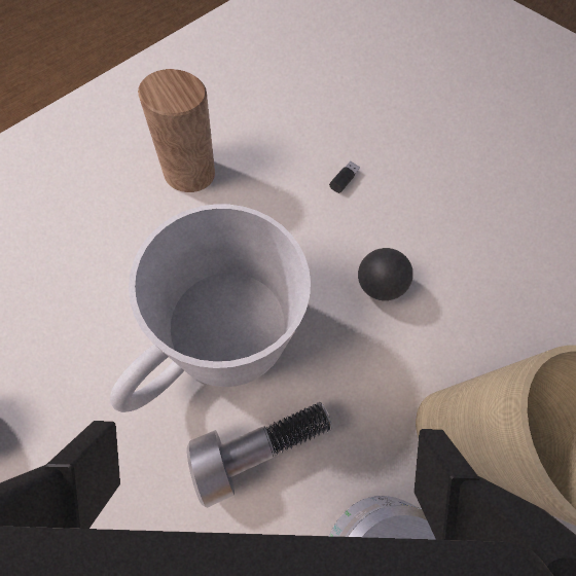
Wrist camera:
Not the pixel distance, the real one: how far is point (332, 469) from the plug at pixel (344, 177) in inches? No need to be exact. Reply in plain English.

My estimate is 10 in.

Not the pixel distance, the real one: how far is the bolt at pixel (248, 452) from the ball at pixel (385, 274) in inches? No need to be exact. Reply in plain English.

My estimate is 6 in.

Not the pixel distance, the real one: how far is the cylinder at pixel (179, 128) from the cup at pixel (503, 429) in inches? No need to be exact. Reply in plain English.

My estimate is 10 in.

